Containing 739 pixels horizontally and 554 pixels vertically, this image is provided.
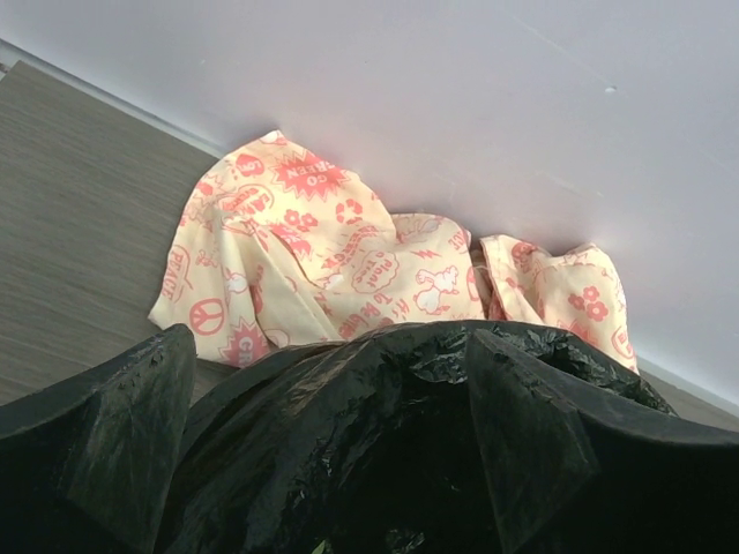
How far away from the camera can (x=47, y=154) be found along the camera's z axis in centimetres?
37.1

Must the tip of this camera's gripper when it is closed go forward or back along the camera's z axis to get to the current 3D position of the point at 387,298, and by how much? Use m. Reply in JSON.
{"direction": "forward", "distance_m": 0.233}

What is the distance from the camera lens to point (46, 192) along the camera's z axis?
359 millimetres

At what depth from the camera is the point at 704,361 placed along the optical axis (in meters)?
0.661

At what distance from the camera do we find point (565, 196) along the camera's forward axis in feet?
1.501

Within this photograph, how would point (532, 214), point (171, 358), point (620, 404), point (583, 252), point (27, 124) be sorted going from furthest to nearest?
point (532, 214) → point (583, 252) → point (27, 124) → point (171, 358) → point (620, 404)

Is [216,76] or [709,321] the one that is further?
[709,321]

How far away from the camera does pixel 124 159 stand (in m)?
0.401

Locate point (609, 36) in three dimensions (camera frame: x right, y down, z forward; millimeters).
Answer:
(154, -156, 332)

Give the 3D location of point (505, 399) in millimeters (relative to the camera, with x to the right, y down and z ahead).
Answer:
(31, 28, 115)

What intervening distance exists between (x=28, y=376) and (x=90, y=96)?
0.239m

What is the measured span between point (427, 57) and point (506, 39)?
54mm

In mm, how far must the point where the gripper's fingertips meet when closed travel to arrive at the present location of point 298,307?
225

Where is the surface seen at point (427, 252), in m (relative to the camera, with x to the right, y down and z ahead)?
(0.047, -0.021, 0.418)

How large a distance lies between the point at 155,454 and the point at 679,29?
0.375 metres

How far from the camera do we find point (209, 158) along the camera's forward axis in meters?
0.443

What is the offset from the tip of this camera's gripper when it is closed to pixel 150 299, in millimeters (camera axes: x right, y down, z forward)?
(-154, -2, 219)

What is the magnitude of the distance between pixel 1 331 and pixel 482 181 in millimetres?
393

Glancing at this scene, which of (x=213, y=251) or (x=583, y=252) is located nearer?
(x=213, y=251)

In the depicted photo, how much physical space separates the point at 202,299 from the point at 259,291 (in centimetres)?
4.4

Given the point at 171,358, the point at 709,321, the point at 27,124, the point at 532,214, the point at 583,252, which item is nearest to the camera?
the point at 171,358

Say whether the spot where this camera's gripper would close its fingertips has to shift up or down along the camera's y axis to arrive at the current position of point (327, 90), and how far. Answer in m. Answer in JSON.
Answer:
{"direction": "up", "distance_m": 0.168}

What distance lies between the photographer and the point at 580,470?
81 millimetres

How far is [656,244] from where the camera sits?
1.612 feet

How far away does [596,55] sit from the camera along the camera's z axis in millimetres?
344

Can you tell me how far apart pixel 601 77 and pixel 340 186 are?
8.88 inches

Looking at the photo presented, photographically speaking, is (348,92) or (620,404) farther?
(348,92)
